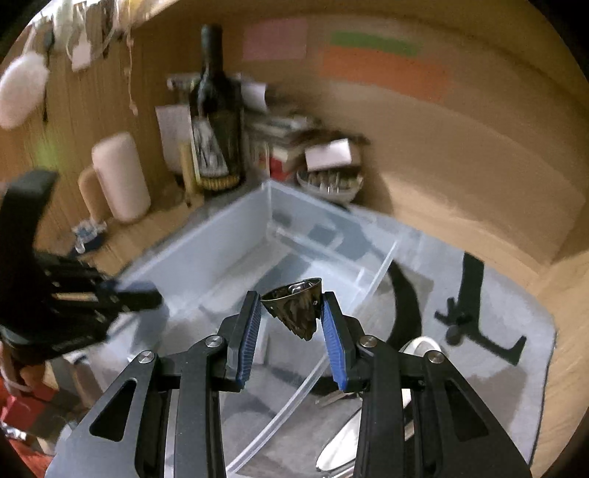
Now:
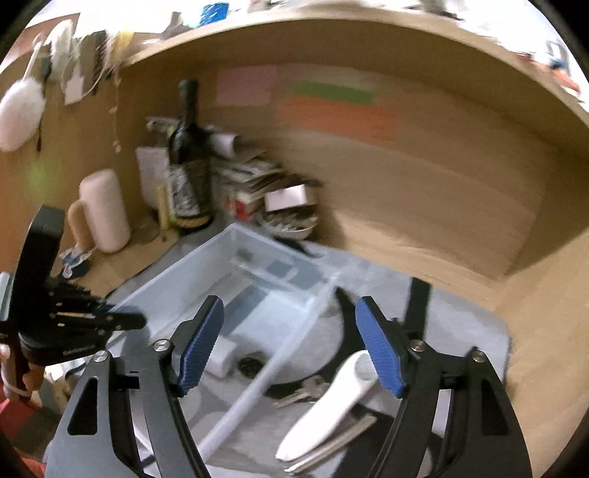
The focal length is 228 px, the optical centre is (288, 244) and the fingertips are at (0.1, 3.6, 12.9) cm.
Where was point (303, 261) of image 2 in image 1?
[351, 227]
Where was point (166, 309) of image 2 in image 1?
[188, 283]
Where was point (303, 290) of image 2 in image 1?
[352, 261]
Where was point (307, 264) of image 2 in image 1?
[355, 231]
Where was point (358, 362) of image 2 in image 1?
[417, 351]
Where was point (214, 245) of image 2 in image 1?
[245, 206]
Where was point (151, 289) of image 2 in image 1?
[170, 260]
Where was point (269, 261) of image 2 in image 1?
[311, 225]
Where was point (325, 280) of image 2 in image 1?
[375, 250]
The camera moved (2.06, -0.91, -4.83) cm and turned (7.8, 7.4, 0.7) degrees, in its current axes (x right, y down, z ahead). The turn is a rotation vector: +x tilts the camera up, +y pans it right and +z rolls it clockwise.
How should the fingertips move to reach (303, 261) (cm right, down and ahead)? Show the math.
In image 1: (351, 227)
Lens distortion: too large to triangulate
Depth ≈ 27.1 cm
Right of the camera = (x - centre x) * depth / focal length = (303 - 288) * 27.1 / 228 = 1.8 cm
Down from the camera = (y - centre y) * depth / focal length = (261 - 244) * 27.1 / 228 = 2.0 cm
From the fingertips = (right, down, depth) - fingertips = (1.8, 2.0, 27.1) - (0.1, 3.6, 12.9) = (1.7, -1.6, 14.2) cm
Would closing now pinch that exact spot? no
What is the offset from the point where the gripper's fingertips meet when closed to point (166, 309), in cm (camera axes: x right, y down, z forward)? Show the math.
In image 1: (188, 283)
Lens distortion: too large to triangulate
Depth ≈ 24.1 cm
Right of the camera ≈ -14.9 cm
Down from the camera ≈ 7.9 cm
From the fingertips = (right, down, depth) - fingertips = (-14.9, 7.9, 24.1) - (0.1, 3.6, 12.9) = (-15.0, 4.3, 11.2) cm
Would closing now pinch that exact spot? no
